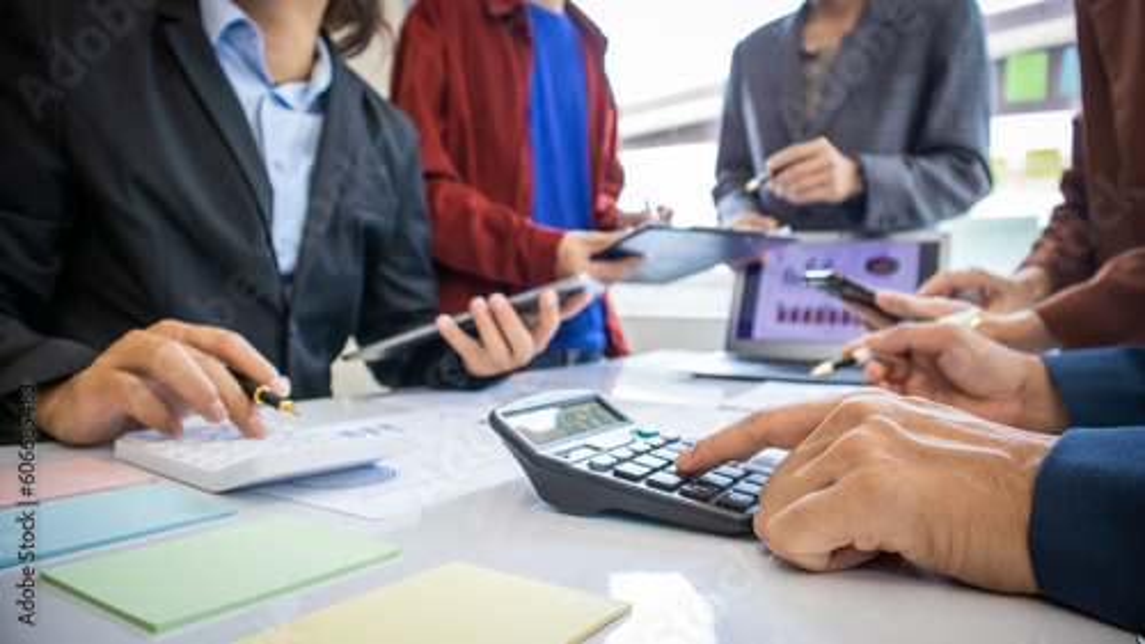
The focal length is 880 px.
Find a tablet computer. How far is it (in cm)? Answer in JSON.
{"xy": [468, 319], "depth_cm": 83.2}
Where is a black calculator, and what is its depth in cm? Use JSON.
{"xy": [624, 464], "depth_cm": 45.1}
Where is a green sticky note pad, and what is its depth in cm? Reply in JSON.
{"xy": [216, 571], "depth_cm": 36.1}
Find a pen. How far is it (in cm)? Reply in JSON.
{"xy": [264, 395], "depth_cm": 55.4}
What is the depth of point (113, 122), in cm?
74.6
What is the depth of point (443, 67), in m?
1.158
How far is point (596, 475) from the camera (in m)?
0.435
